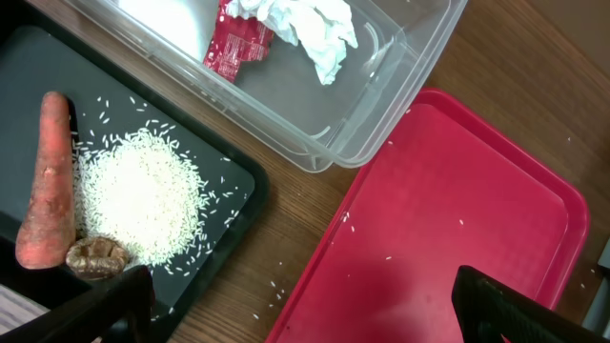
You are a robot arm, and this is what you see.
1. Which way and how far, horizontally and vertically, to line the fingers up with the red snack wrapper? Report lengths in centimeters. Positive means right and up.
-5.8, 5.9
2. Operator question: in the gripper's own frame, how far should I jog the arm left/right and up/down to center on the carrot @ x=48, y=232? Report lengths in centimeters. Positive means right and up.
-20.2, -7.6
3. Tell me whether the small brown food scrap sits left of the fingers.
yes
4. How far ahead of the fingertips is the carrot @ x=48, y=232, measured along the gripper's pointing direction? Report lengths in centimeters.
12.3
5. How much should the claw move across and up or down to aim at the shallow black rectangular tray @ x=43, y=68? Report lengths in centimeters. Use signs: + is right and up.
-23.1, 3.6
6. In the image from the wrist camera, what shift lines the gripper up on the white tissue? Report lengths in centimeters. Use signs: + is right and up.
0.6, 7.1
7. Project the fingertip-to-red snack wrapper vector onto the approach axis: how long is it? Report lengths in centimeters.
23.8
